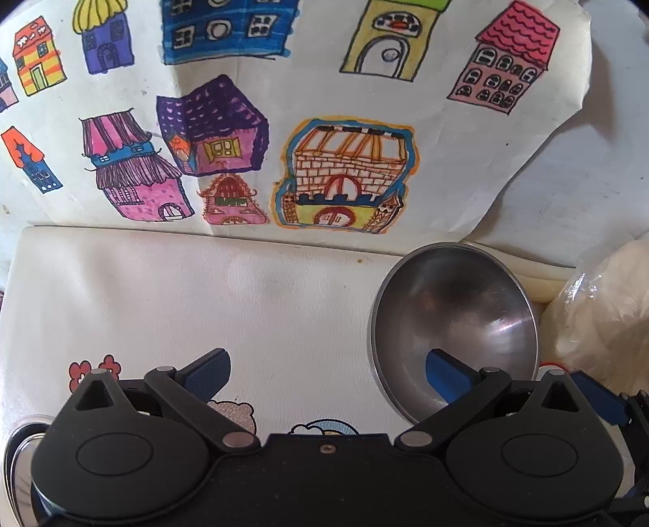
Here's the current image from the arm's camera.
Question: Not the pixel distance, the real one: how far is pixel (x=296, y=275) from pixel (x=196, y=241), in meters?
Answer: 0.083 m

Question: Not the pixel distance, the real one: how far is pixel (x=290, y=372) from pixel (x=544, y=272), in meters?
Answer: 0.232 m

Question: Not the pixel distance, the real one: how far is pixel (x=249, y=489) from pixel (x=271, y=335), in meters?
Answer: 0.159 m

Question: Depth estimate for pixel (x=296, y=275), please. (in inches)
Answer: 8.6 in

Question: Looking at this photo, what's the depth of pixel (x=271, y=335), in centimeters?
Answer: 20.2 cm

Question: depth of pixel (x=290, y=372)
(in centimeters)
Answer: 19.4 cm

